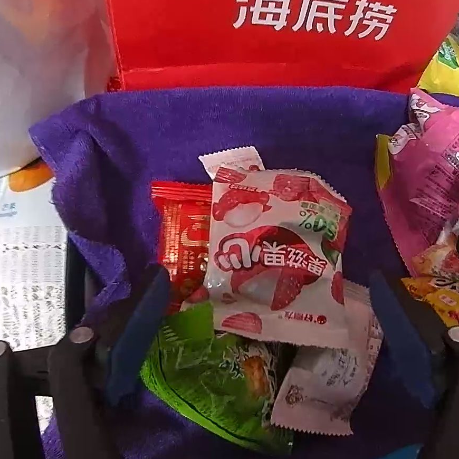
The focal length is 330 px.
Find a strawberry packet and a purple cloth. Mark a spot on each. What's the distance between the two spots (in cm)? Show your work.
Strawberry packet: pixel (277, 233), depth ~ 12.9 cm
Purple cloth: pixel (107, 145), depth ~ 16.4 cm
Offset across the image ~ 10.2 cm
Depth offset = 16.4 - 12.9 = 3.5 cm
Straight-line distance = sqrt(offset across the image**2 + depth offset**2) = sqrt(10.2**2 + 3.5**2) = 10.8 cm
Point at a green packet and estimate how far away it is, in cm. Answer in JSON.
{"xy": [221, 381], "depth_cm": 10.7}
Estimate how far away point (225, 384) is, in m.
0.107
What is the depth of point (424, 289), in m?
0.140
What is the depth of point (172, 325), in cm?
11.2
